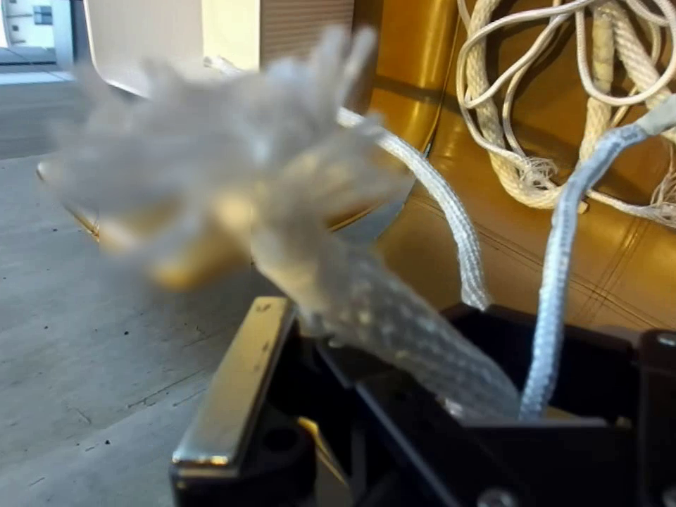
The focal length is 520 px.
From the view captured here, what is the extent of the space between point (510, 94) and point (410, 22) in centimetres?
13.8

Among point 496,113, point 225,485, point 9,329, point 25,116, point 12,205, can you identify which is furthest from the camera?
point 25,116

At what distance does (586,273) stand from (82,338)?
1.798 ft

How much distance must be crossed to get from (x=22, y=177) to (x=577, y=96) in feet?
2.73

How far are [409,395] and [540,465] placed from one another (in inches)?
0.99

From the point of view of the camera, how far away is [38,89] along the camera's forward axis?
99.22 inches

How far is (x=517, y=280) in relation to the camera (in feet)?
1.52

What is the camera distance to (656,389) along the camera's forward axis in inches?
3.57

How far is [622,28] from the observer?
385mm

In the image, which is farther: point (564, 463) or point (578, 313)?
point (578, 313)

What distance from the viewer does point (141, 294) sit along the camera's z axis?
2.234 feet

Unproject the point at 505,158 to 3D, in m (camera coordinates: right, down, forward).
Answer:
(0.159, -0.091, 0.479)

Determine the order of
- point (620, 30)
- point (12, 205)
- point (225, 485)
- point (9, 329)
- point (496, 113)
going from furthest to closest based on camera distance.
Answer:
point (12, 205)
point (9, 329)
point (496, 113)
point (620, 30)
point (225, 485)

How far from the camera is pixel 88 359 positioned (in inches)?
23.34

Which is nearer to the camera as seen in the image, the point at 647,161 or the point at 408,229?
the point at 647,161

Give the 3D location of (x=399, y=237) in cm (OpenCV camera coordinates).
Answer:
(6.1, -1.6, 50.5)

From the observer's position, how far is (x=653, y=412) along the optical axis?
0.276 feet

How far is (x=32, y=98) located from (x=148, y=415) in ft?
7.83

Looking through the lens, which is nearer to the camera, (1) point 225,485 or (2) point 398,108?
(1) point 225,485

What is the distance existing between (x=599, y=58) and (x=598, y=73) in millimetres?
12

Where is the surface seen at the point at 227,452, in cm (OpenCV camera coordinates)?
(-1.8, 3.3, 8.7)

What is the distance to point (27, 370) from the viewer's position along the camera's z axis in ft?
1.89

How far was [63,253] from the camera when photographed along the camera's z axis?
73.3 cm
